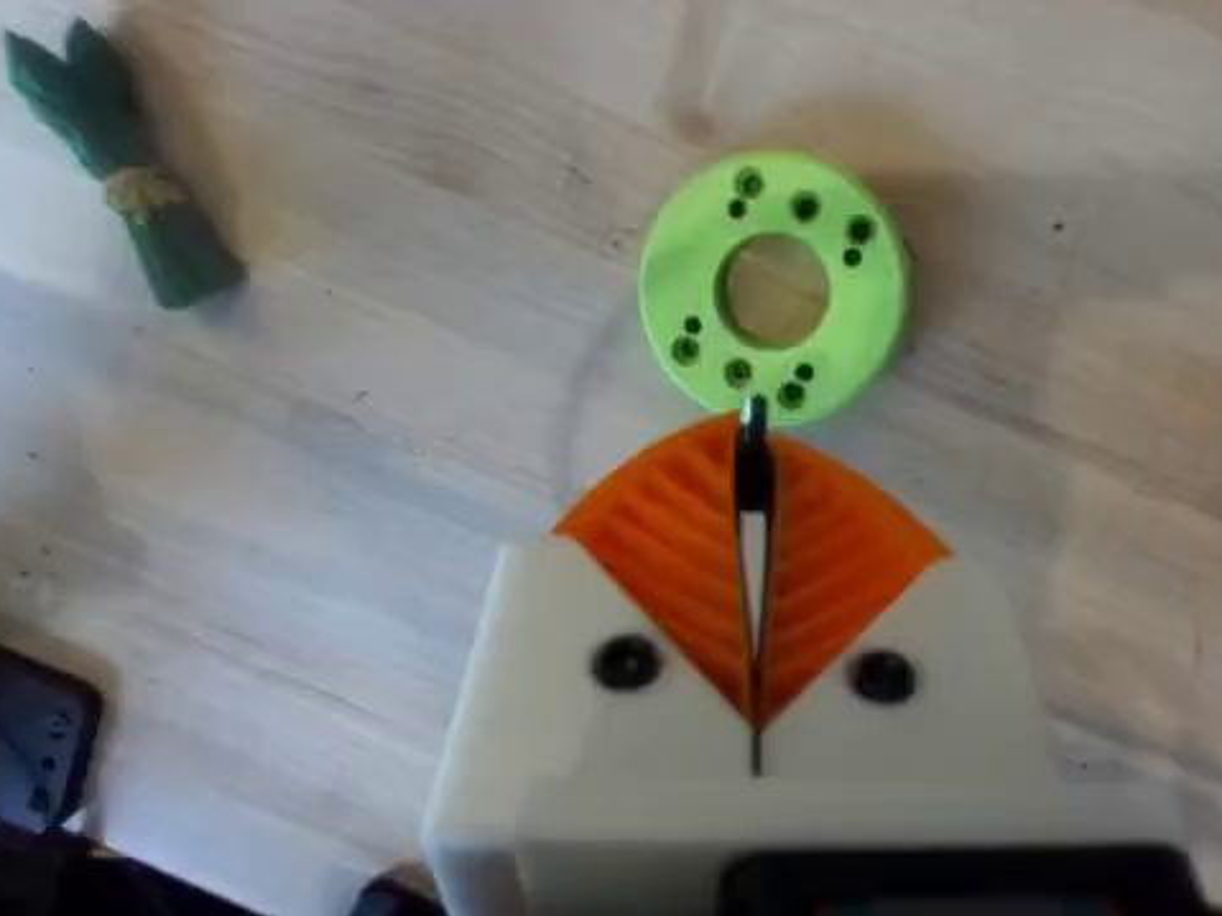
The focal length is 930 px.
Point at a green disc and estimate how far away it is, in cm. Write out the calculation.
Location: (766, 192)
Opposite edges: (644, 257), (903, 315)
Size in the image = sqrt((903 - 644)^2 + (315 - 257)^2) = 265 px
Real size: about 8.6 cm
Depth = focal length * real size / size in the image = 930 * 8.6 / 265 = 30.2 cm
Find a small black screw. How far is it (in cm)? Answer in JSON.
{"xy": [626, 664], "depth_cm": 12.1}
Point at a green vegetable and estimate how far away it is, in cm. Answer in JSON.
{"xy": [75, 88], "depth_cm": 31.0}
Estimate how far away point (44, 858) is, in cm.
39.3
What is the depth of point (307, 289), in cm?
33.9
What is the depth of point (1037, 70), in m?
0.299
